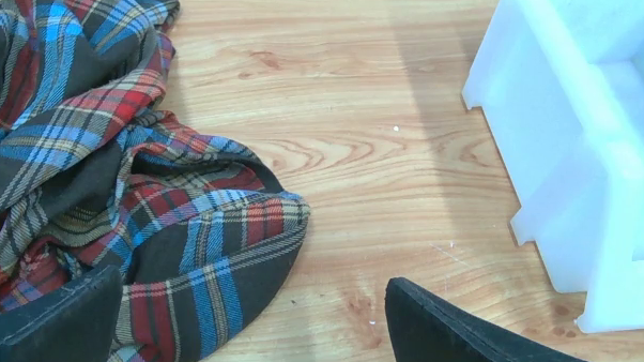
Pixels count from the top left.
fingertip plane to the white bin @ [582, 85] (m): 0.073
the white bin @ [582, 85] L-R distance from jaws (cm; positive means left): -12.4
